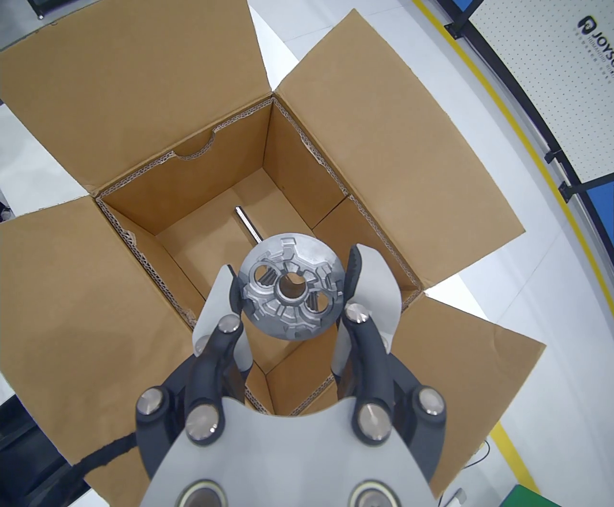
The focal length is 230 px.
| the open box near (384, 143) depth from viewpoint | 25.1 cm |
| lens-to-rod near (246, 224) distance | 38.9 cm |
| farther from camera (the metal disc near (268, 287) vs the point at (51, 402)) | the point at (51, 402) |
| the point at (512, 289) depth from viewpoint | 129.7 cm |
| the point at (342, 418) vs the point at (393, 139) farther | the point at (393, 139) |
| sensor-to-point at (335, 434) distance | 5.7 cm |
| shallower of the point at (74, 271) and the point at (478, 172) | the point at (74, 271) |
